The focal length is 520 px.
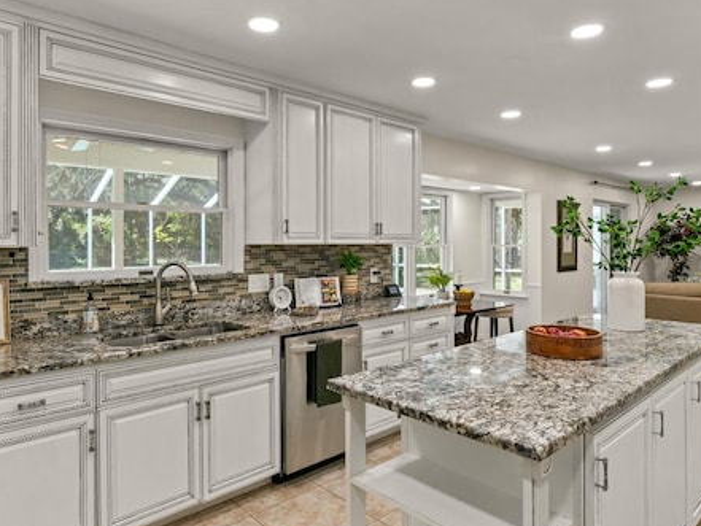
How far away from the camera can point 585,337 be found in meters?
2.03

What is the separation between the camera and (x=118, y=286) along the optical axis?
2873 mm

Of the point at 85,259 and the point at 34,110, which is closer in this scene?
the point at 34,110

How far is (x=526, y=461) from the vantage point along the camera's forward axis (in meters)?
1.27

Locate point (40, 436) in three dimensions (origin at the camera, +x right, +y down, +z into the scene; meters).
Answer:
(-1.21, 0.68, 2.08)

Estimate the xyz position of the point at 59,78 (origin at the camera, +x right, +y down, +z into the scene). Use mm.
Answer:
(-1336, -849, 2406)

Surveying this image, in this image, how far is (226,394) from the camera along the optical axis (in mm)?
2633

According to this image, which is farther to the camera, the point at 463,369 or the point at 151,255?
the point at 151,255

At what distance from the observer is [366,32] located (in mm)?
2517

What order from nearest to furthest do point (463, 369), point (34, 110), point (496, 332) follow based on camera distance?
point (463, 369) → point (34, 110) → point (496, 332)

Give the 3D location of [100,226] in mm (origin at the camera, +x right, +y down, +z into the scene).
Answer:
(-1390, -205, 2928)

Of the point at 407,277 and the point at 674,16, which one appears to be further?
the point at 407,277

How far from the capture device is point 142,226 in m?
3.09

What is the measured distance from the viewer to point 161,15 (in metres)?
2.36

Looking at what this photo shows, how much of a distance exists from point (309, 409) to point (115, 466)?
1.06 meters

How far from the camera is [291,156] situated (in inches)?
130

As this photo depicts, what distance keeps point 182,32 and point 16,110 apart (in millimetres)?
823

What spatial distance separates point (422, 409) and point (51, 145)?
7.83 feet

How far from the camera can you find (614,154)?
5.75 metres

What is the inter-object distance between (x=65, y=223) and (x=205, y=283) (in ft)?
2.72

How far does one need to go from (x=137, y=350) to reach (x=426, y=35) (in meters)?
2.02

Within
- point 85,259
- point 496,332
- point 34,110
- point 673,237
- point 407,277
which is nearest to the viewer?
point 34,110

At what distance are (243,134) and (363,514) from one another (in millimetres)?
2450
